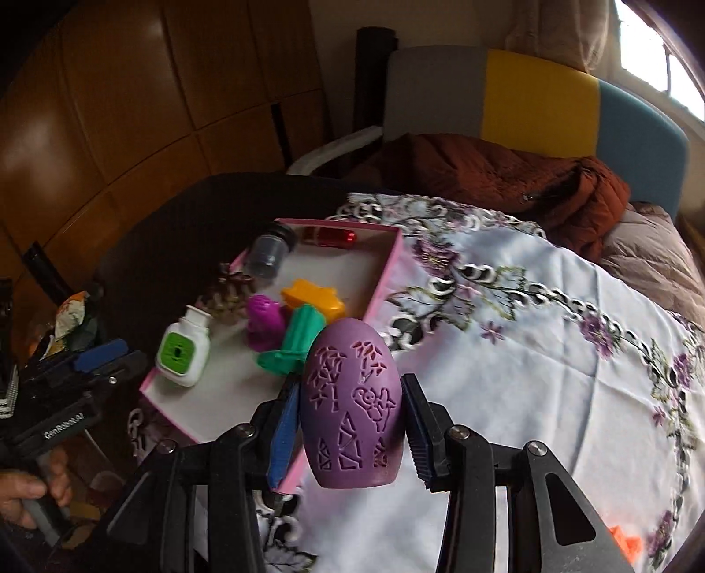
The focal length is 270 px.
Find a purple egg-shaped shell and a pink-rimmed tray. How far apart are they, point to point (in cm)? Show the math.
Purple egg-shaped shell: pixel (350, 403), depth: about 9.3 cm
Pink-rimmed tray: pixel (382, 282), depth: about 25.6 cm
Gap in the image plane: about 6.6 cm
Depth gap = 25.6 - 9.3 = 16.3 cm
Total distance = sqrt(gap in the image plane^2 + depth gap^2) = sqrt(6.6^2 + 16.3^2) = 17.6 cm
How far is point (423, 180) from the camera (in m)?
0.56
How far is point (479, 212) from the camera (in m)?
0.35
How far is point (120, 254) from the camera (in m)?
0.52
